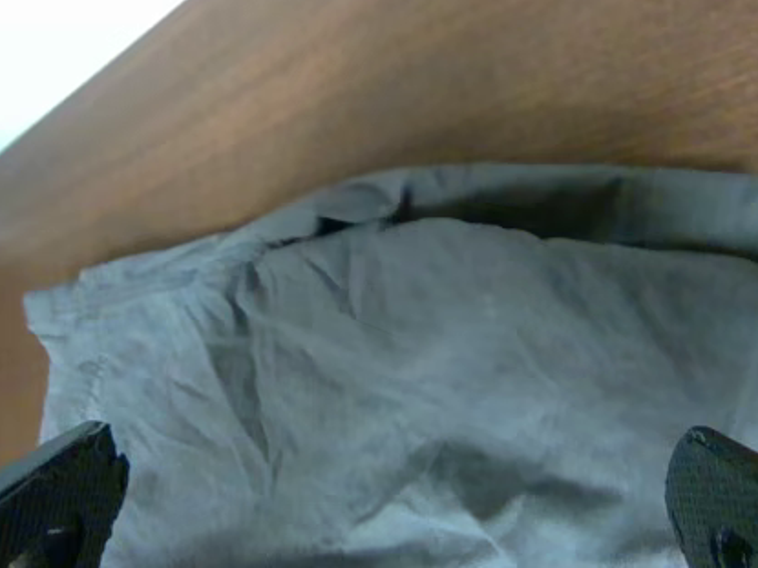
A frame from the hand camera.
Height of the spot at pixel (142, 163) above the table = 0 millimetres
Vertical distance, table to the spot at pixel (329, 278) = 35 millimetres
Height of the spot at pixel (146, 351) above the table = 28 millimetres
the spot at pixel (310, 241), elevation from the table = 34 millimetres
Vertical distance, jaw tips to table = 154 millimetres
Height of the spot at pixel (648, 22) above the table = 0 millimetres
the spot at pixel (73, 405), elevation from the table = 31 millimetres
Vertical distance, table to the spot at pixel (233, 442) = 20 millimetres
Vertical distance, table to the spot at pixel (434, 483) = 27 millimetres
